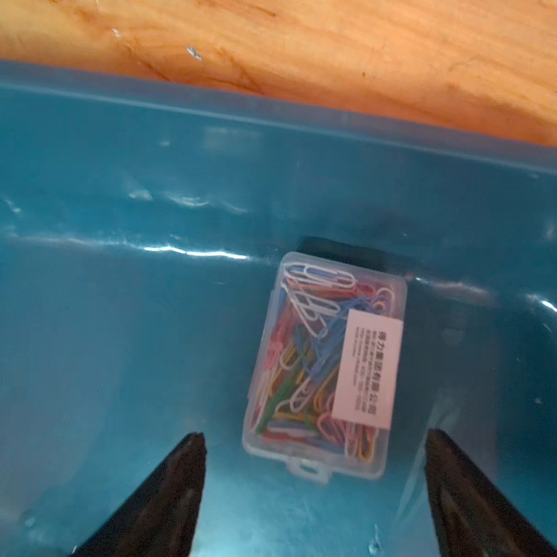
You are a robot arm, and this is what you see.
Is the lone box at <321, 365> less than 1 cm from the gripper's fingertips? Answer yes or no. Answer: no
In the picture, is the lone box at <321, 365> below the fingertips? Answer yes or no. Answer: no
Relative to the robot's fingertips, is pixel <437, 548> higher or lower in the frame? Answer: lower
